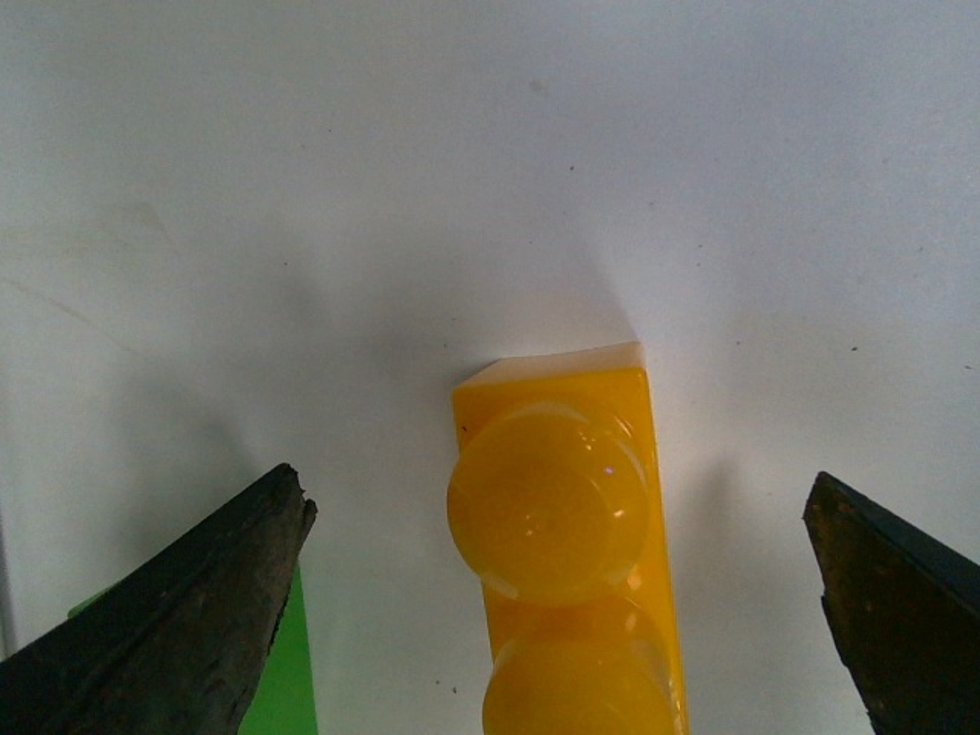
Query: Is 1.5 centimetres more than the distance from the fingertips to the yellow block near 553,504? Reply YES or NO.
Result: NO.
